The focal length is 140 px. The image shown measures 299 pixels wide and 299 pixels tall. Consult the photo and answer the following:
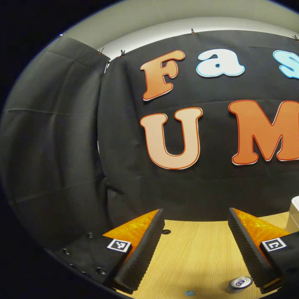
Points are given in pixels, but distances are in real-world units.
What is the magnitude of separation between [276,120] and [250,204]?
445 mm

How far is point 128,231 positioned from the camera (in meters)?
0.100

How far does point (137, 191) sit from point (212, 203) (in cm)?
39.7

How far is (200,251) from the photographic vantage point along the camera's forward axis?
33.9 cm

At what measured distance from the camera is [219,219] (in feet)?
1.656

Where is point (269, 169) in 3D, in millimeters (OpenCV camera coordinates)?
(476, 94, 376)

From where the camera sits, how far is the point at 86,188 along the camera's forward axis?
642mm

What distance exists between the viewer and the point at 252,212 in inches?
16.36

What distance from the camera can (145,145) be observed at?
0.693 m

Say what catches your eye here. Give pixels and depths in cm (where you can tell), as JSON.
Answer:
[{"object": "light wooden tabletop", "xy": [195, 251], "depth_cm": 35.2}, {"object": "pale wall", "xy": [195, 15]}, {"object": "pop can", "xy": [239, 283]}]

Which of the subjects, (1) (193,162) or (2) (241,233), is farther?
(1) (193,162)

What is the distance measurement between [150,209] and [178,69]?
2.773 ft

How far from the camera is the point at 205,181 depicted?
521mm

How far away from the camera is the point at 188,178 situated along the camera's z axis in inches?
21.99

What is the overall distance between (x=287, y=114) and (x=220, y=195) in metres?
0.514

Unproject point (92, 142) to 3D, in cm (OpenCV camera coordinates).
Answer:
(-33.9, -4.9, 74.5)

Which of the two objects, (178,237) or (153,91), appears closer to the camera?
(178,237)

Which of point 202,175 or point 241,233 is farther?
point 202,175
